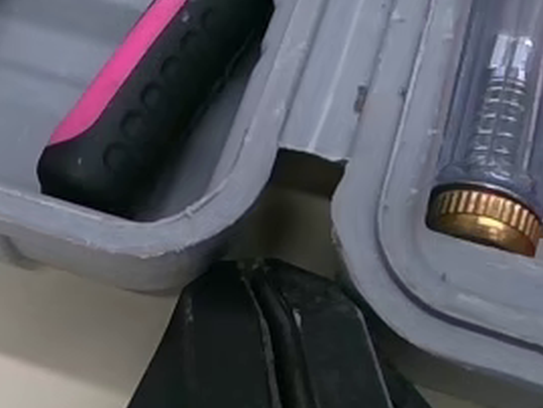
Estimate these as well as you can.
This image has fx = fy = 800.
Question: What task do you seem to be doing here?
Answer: I seem to be working with a grey plastic case, perhaps about to grip it or something in it.

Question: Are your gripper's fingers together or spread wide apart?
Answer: They are close together at the tips.

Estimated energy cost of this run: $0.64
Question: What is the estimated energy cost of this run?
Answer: The estimated energy cost of this run is $0.64.

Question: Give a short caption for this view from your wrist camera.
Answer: Gripper at a grey plastic case

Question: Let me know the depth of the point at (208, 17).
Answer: 9.7 cm

